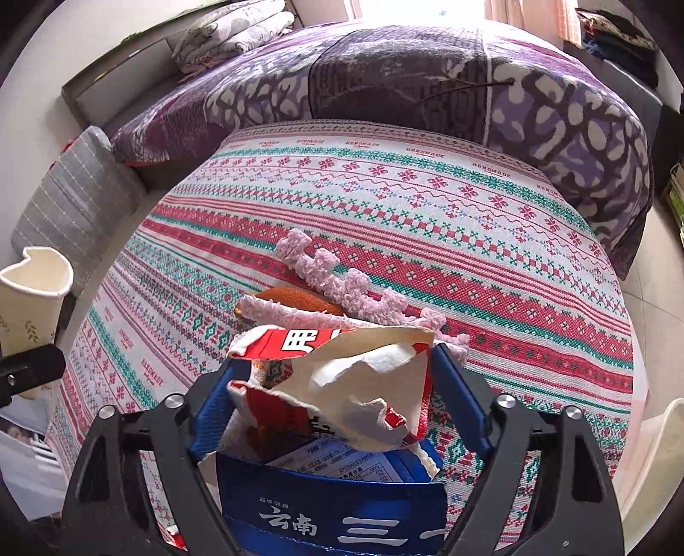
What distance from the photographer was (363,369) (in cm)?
9.7

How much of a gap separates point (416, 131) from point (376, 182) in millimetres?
118

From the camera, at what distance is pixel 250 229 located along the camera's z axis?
231 millimetres

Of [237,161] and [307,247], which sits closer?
[307,247]

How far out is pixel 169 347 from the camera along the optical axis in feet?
0.633

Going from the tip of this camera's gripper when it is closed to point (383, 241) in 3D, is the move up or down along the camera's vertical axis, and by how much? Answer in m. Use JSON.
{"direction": "up", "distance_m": 0.065}

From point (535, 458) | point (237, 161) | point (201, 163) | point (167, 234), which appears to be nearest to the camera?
point (535, 458)

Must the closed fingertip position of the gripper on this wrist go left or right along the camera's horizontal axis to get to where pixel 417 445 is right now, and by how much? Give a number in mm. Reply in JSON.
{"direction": "right", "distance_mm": 38}

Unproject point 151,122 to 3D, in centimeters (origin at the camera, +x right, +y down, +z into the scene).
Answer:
(-61.6, -50.6, 56.9)

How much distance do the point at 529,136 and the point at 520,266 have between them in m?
0.204

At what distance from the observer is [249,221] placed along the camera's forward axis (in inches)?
9.25

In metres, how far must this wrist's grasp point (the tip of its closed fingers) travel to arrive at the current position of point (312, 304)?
0.044

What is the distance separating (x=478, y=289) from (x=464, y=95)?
0.838ft

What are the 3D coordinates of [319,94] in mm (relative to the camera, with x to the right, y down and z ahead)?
(-34, -279, 326)

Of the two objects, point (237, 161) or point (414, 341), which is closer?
point (414, 341)

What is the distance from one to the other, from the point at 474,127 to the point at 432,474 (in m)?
0.351

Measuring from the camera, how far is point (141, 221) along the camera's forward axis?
0.872 metres

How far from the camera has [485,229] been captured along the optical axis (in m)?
0.179

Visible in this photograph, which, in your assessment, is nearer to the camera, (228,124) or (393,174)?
(393,174)

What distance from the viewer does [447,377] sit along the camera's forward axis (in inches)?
3.57

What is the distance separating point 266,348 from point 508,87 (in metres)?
0.367

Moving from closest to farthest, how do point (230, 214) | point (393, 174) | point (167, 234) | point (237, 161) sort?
point (393, 174)
point (230, 214)
point (167, 234)
point (237, 161)

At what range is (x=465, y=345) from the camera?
143 mm

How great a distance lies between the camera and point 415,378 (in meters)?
0.102

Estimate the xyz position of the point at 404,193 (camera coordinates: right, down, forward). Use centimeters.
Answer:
(5.2, -7.2, 21.0)

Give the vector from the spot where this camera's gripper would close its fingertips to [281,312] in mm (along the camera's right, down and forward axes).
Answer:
(-38, -17, 28)

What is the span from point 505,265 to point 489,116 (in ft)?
0.711
